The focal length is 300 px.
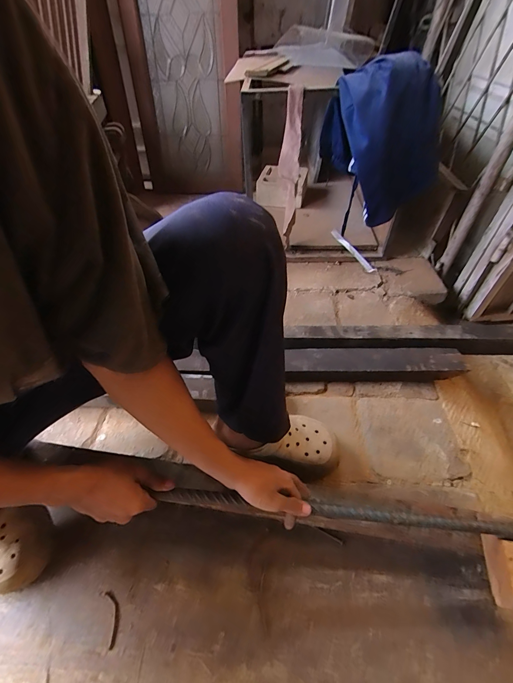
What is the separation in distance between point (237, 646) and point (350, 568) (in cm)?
21.1

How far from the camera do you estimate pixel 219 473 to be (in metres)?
0.40

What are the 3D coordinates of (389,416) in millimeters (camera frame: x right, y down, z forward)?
(315, 177, 716)

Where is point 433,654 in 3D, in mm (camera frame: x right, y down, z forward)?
(264, 469, 451)

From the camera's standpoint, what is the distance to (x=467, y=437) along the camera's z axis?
2.268 ft

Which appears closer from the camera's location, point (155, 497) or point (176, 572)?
point (155, 497)

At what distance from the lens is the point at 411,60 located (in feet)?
2.24

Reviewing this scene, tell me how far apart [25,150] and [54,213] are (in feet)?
0.11

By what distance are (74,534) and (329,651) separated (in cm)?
47.2

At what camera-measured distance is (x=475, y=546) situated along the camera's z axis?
48.8 centimetres

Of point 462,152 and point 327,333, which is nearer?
point 327,333

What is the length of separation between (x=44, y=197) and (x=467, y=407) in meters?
0.92

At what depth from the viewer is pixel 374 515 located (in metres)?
0.44

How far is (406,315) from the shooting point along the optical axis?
959 millimetres

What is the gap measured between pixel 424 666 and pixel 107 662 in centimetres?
46.7

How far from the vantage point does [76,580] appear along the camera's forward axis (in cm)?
51.3

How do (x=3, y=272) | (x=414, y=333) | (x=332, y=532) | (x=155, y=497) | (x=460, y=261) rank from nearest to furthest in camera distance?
(x=3, y=272) → (x=155, y=497) → (x=332, y=532) → (x=414, y=333) → (x=460, y=261)

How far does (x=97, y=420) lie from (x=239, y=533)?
0.42 metres

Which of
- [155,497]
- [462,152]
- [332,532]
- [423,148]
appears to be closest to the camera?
[155,497]

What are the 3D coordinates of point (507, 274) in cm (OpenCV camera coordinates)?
(79.7, -21.4, 95.8)

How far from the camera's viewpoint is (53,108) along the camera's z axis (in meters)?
0.16

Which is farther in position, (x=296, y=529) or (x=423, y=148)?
(x=423, y=148)

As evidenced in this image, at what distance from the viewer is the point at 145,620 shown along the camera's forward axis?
0.48 m
